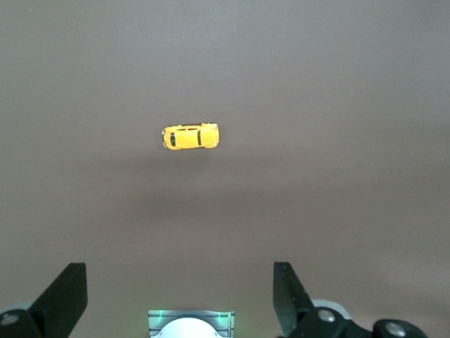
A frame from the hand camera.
Forward gap along the approach axis between gripper tips and the yellow beetle car?
(A) 43.7 cm
(B) 127.5 cm
(C) 25.6 cm
(D) 74.6 cm
Answer:
(A) 43.7 cm
To center the gripper on the yellow beetle car, go left or right?
(A) right
(B) left
Answer:
(B) left
